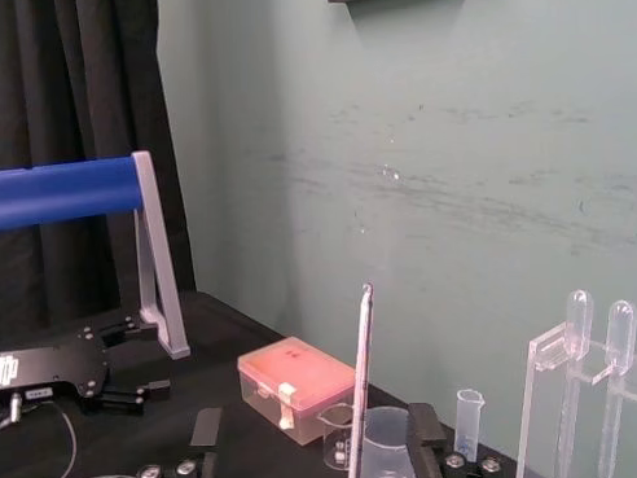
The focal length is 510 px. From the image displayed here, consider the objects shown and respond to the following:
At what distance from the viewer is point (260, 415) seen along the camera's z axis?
1.843ft

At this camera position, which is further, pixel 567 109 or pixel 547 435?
pixel 567 109

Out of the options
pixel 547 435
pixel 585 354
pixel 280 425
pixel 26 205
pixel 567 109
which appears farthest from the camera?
pixel 567 109

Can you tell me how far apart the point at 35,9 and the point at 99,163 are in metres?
0.571

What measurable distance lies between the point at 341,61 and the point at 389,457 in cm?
70.4

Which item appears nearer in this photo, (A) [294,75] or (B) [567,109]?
(B) [567,109]

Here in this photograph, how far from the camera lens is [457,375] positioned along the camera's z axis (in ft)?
2.840

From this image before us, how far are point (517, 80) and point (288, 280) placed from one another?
0.689 metres

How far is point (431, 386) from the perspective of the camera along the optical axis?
3.016 ft

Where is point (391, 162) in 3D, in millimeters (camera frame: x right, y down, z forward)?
(123, -130, 879)

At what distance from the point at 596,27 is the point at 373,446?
0.523 metres

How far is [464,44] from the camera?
0.727 m

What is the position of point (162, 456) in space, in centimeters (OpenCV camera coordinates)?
(-15.7, 21.9, 49.9)

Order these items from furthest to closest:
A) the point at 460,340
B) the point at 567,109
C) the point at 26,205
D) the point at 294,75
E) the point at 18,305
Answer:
the point at 18,305 → the point at 294,75 → the point at 460,340 → the point at 567,109 → the point at 26,205

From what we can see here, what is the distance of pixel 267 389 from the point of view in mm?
533

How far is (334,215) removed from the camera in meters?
1.020

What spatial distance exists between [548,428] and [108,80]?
0.901m

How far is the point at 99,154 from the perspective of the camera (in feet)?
3.146

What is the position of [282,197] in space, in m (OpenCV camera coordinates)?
(-0.081, -0.093, 1.147)

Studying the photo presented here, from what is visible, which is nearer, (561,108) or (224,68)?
(561,108)

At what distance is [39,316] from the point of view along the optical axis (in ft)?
3.700

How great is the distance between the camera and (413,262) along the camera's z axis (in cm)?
88.8

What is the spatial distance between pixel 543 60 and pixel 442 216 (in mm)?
267
